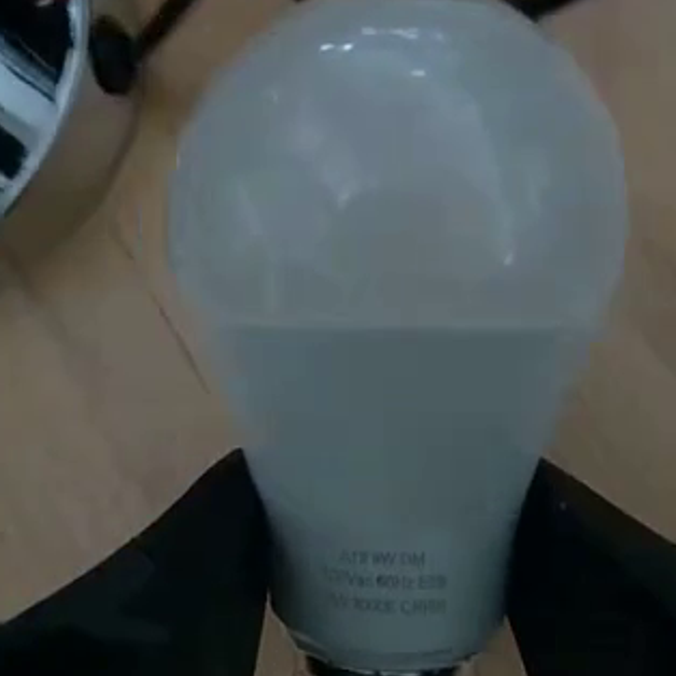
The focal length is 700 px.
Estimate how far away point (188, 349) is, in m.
0.135
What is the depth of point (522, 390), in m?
0.077
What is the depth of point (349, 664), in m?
0.086
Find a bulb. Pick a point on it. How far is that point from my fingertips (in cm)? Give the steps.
Where the fingertips would meet: pixel (386, 473), depth ≈ 10.9 cm
Bulb: pixel (397, 351), depth ≈ 7.2 cm
Forward = object depth − fingertip depth = 7.2 − 10.9 = -3.7 cm
Right of the fingertips ≈ -0.2 cm
Down from the fingertips ≈ -1.9 cm
Distance = √(forward² + right² + down²) = √((-3.7)² + (-0.2)² + (-1.9)²) = 4.2 cm
